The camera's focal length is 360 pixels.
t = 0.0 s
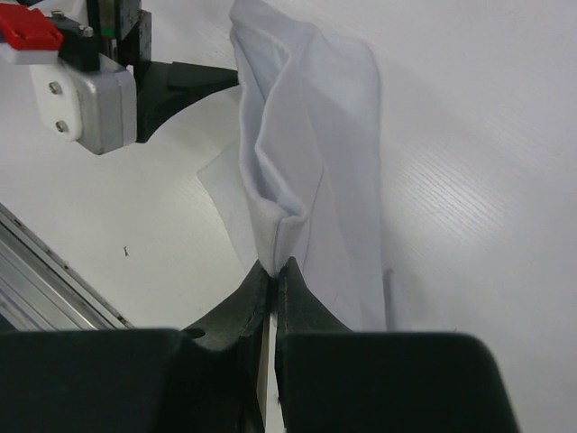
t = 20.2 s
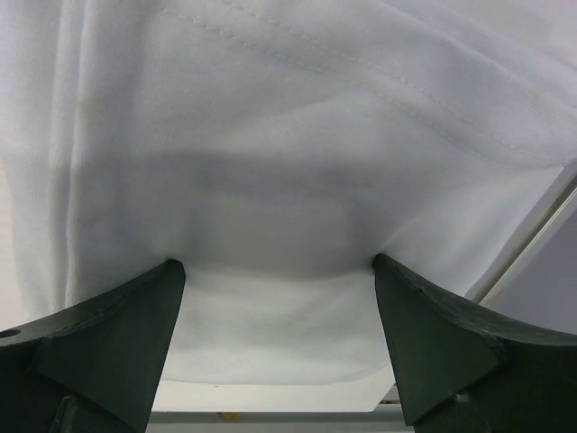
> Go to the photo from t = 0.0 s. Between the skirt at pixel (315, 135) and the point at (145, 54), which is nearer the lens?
the point at (145, 54)
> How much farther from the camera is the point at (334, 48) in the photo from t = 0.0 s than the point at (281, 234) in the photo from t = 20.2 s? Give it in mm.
198 millimeters
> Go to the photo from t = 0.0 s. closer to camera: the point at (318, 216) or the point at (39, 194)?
the point at (318, 216)
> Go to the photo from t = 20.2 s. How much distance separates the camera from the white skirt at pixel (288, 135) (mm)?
116 millimeters
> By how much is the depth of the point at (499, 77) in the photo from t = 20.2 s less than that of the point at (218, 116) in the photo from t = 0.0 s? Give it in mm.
253 millimeters
